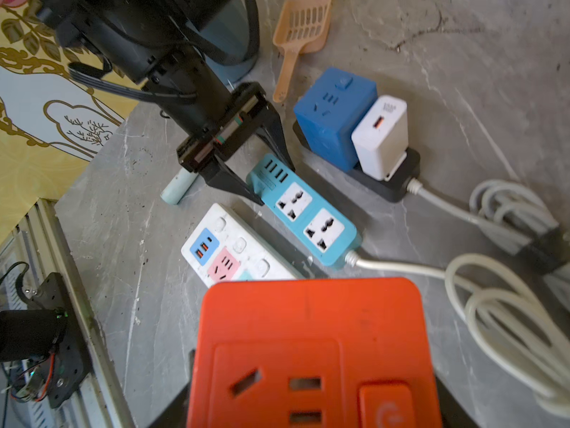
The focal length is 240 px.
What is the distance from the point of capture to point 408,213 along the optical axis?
0.807 ft

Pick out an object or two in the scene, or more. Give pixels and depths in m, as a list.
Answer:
- orange cube adapter (309, 334): 0.060 m
- teal power strip (309, 218): 0.257 m

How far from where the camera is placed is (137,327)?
35.9 centimetres

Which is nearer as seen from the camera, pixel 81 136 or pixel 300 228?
pixel 300 228

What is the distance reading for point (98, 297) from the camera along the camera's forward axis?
41.4cm

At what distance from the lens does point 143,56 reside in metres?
0.195

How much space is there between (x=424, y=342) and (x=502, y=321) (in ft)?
0.629

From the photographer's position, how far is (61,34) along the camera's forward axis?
186mm

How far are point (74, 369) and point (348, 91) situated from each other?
49.0cm

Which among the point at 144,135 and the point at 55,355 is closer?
the point at 55,355

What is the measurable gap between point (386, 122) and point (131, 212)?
0.433 metres

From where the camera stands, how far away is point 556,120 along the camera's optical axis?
0.211 meters

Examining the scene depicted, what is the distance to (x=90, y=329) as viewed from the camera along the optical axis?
39.8 cm

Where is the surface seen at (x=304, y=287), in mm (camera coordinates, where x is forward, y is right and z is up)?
(65, 6, -18)

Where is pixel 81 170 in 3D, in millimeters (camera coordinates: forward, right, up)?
(612, -468, 94)

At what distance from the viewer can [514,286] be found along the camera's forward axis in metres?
0.172

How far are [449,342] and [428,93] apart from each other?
0.846 feet

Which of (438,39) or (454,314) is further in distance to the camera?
(438,39)
